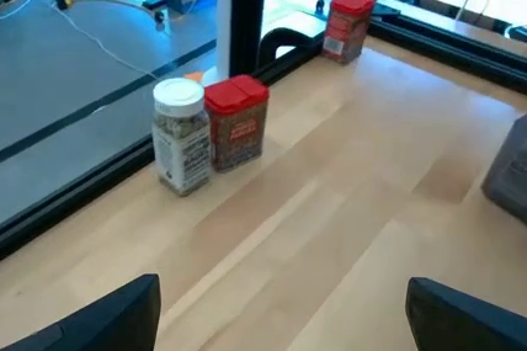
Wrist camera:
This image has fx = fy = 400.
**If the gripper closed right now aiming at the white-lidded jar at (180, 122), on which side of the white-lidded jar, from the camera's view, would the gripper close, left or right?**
Right

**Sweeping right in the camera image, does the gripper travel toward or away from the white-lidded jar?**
Away from

